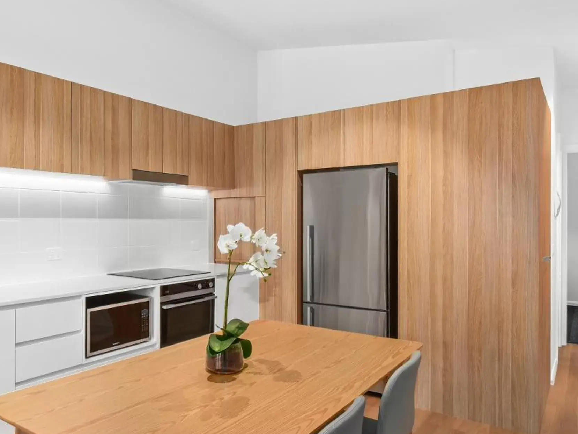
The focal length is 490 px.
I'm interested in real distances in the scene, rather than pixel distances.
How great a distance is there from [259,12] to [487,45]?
6.02 ft

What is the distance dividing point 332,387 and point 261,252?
0.53m

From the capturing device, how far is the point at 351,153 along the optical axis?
378 cm

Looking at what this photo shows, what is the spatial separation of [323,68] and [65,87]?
2618mm

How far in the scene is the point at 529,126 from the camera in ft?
10.5

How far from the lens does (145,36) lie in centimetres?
377

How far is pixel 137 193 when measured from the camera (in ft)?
12.1

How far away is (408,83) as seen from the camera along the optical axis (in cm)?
447

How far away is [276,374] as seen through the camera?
1.70 meters

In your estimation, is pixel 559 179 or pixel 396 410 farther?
pixel 559 179

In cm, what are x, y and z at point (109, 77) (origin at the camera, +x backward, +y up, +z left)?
(-347, 102, 132)

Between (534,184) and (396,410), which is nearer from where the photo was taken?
(396,410)

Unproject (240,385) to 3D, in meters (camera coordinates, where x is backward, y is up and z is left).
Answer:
(-1.56, -0.55, 0.16)

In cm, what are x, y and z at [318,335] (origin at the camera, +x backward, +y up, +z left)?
(-230, -55, -12)

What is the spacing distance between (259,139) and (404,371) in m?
2.87

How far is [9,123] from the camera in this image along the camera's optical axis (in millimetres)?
2458

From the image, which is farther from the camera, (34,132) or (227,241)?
(34,132)

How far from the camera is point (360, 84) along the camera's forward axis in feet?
15.1

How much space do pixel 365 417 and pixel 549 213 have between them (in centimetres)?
219

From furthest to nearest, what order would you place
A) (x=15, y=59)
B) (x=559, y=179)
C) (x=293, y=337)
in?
(x=559, y=179) → (x=15, y=59) → (x=293, y=337)

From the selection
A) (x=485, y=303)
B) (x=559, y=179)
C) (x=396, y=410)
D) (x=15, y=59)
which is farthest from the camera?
(x=559, y=179)

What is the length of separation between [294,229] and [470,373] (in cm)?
160

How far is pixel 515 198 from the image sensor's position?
3.22 meters
